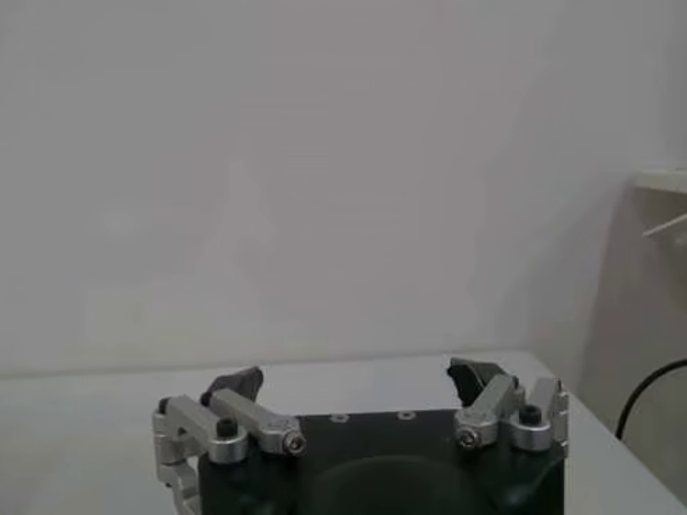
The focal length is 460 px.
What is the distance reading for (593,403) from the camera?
552 mm

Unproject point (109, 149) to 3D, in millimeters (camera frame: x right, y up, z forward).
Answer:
(-244, 113, 476)

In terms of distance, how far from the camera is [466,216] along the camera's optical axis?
0.506 m

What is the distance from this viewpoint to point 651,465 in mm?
539

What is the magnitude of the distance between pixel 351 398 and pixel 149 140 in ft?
1.111

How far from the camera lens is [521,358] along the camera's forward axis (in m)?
0.525

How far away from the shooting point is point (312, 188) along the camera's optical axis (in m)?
0.503

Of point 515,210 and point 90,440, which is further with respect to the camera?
point 515,210

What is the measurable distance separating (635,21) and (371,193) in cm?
30.6

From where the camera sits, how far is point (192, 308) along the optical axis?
0.524 metres

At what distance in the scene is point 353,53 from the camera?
470 millimetres

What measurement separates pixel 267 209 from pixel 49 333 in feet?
0.976

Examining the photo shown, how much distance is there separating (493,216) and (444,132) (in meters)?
0.105

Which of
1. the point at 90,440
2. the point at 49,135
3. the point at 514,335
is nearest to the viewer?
the point at 90,440

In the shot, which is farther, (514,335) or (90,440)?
(514,335)

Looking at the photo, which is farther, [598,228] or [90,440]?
[598,228]

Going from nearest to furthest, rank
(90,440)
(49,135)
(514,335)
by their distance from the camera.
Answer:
(90,440) < (49,135) < (514,335)

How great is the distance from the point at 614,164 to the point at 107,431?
22.57 inches

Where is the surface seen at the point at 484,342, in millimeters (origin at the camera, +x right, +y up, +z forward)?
(165, -99, 541)

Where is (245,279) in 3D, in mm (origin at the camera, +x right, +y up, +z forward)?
(-111, -25, 521)

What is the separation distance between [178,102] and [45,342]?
32.1 cm

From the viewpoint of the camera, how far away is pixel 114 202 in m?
0.488

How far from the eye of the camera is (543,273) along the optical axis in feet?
1.700
